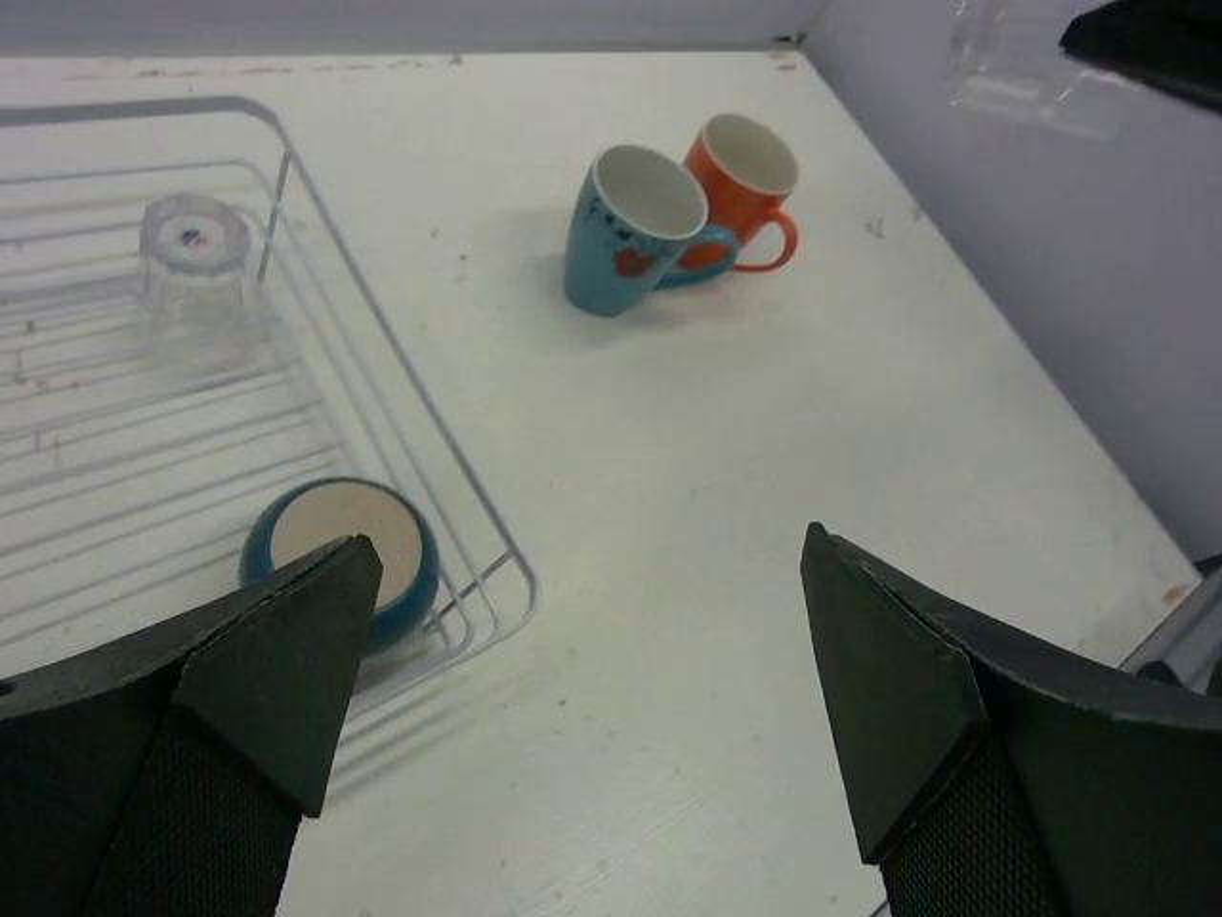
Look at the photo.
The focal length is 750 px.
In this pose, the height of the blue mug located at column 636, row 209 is 10 cm.
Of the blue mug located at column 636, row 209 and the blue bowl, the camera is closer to the blue bowl.
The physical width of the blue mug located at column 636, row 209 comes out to 10 cm.
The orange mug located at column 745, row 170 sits 58 cm from the camera.
